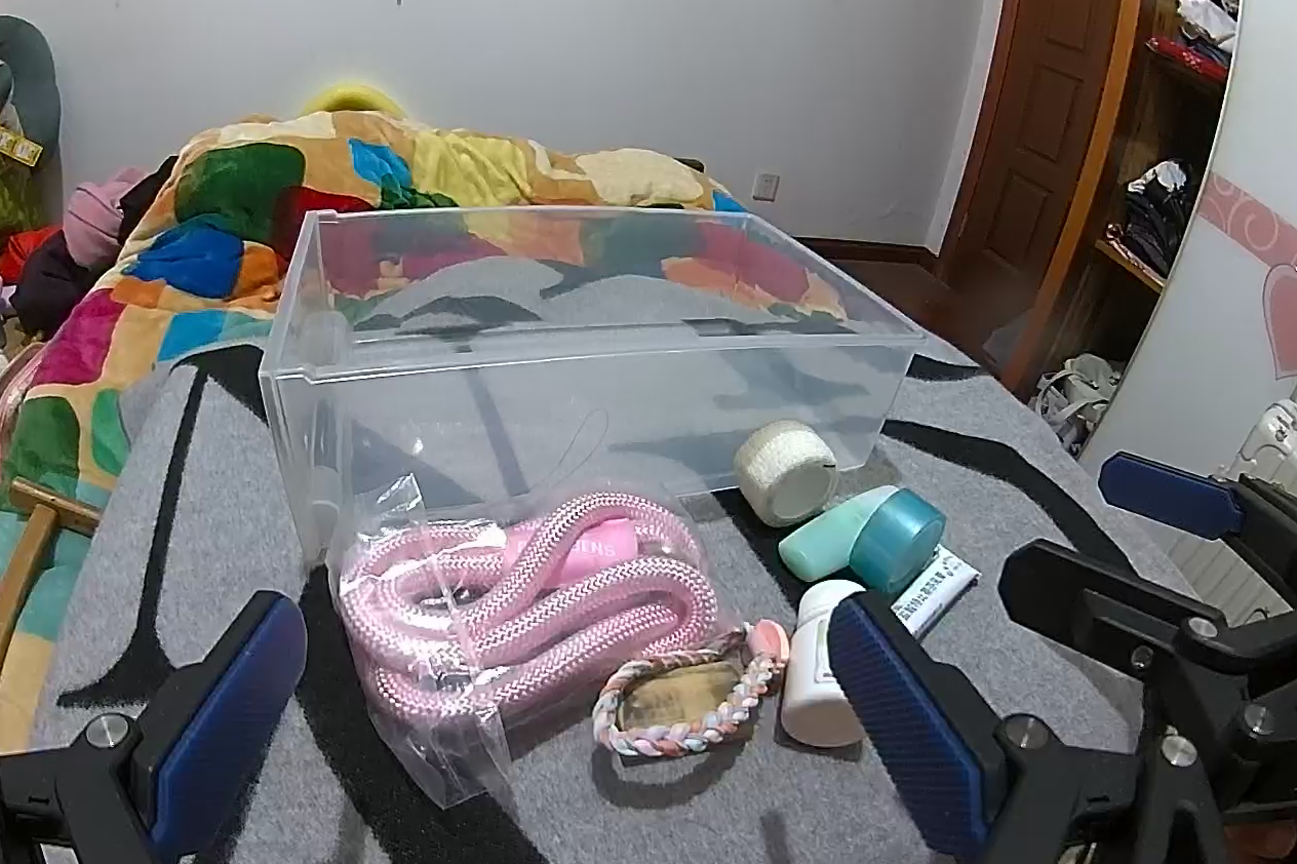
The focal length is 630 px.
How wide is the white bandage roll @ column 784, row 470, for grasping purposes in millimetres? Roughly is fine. 38
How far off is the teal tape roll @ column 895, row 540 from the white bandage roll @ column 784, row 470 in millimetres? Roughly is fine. 49
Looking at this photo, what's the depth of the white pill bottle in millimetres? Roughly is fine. 152
